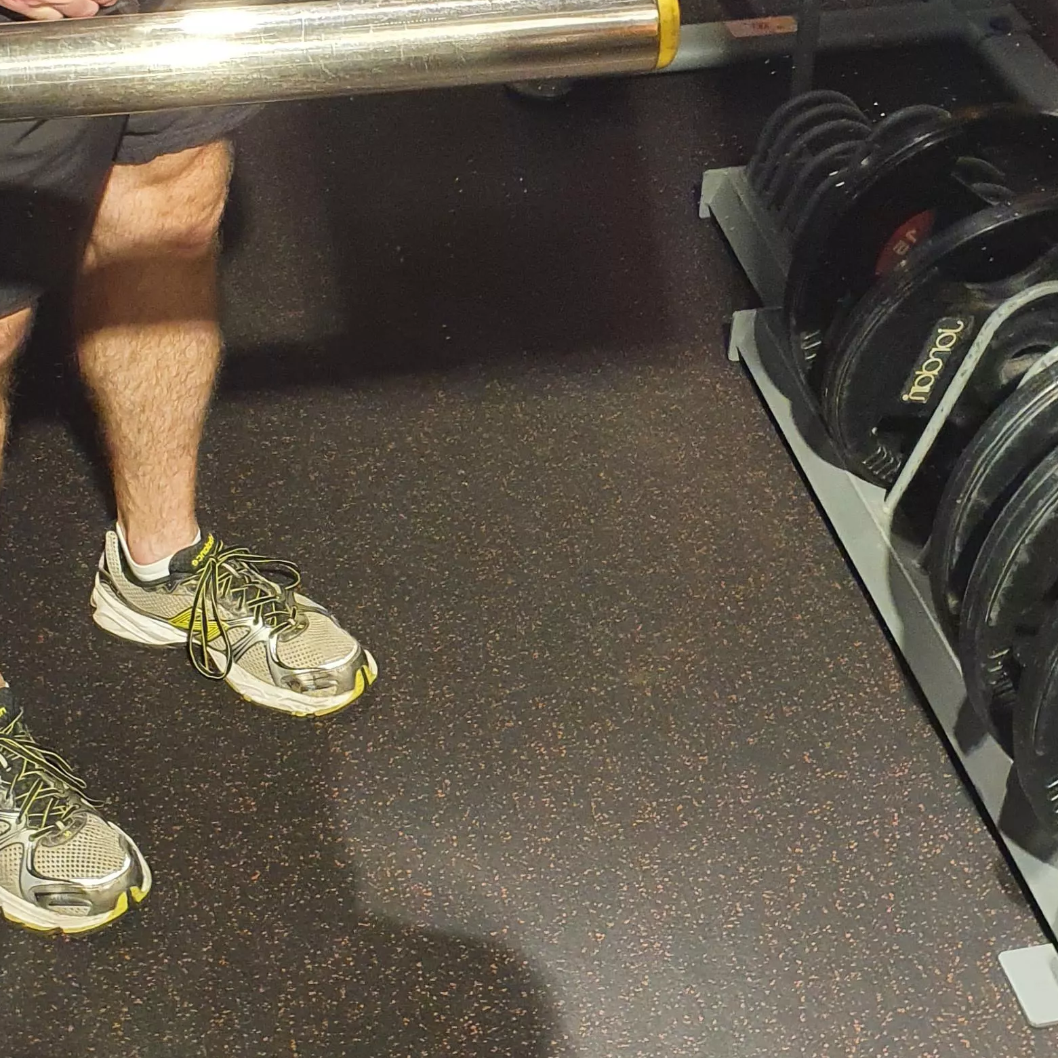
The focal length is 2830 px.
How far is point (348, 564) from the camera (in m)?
2.651
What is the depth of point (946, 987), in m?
2.281
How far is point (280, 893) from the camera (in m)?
2.335
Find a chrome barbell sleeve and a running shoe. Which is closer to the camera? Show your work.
Chrome barbell sleeve: pixel (200, 57), depth ≈ 152.6 cm
Running shoe: pixel (235, 625), depth ≈ 251.1 cm
Compare the depths: 152.6 < 251.1
Closer: chrome barbell sleeve
